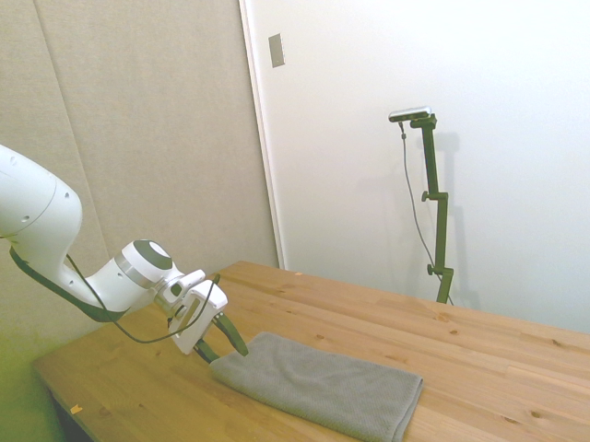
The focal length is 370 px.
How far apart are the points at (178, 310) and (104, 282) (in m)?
0.159
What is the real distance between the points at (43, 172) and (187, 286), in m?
0.337
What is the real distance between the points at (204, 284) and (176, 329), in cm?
15.7
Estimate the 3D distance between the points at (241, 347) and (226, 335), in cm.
4.0
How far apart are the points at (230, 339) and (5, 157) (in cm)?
48.6
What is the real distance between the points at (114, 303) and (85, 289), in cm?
6.1
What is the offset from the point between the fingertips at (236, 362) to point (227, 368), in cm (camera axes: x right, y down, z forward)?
-2.4, 2.3, 2.4
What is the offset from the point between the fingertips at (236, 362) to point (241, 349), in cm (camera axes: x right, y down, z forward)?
1.4, -3.7, -2.9
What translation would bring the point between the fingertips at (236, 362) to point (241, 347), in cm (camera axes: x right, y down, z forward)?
1.5, -4.0, -2.5
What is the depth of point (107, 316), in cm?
69.9
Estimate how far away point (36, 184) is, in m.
0.493
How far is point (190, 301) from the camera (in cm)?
76.6
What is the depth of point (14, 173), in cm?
46.9
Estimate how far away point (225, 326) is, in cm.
74.9
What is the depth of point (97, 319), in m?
0.696
